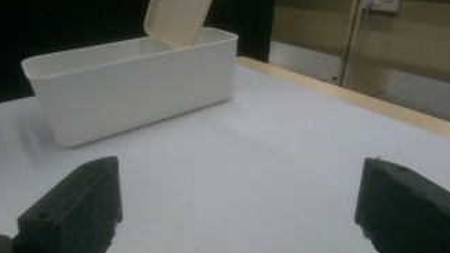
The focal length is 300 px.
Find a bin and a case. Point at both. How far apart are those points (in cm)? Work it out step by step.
Bin: pixel (131, 90), depth ≈ 36.8 cm
Case: pixel (178, 13), depth ≈ 39.9 cm
Gap in the image plane ≈ 12.2 cm
Depth gap = 39.9 - 36.8 = 3.1 cm
Distance = sqrt(gap in the image plane^2 + depth gap^2) = sqrt(12.2^2 + 3.1^2) = 12.6 cm
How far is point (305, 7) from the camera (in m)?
1.74
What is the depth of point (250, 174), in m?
0.31
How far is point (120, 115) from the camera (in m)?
0.38
